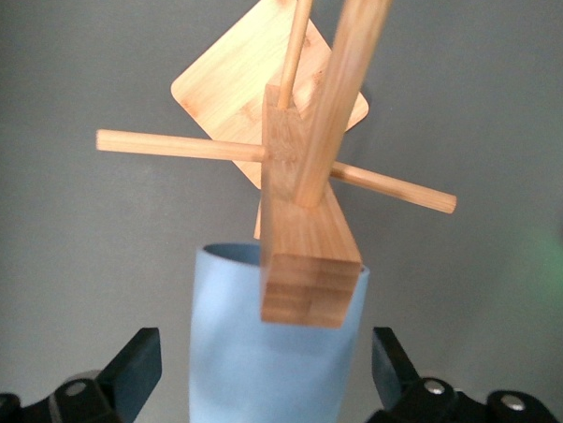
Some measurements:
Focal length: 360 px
Query: Point x=9, y=65 — depth?
Result: 38.8 centimeters.
Query: Tell me by how much point x=160, y=284 is farther from the camera than point x=106, y=420.
Result: 43.3 centimeters.
Query: From where this photo was taken, how far away is point x=477, y=339?
Result: 58.3 centimeters.
Query: How far back from the lens is point x=52, y=198?
Result: 45.6 centimeters.
Query: Give an estimate of the distance between point x=52, y=198 and point x=477, y=339.
Result: 66.2 centimeters.
Query: What depth would a depth sensor at the camera report for point x=205, y=65?
Result: 38.5 centimeters.
Query: Based on this photo, what's the distance between point x=543, y=417 and point x=9, y=65?
Result: 51.1 centimeters.
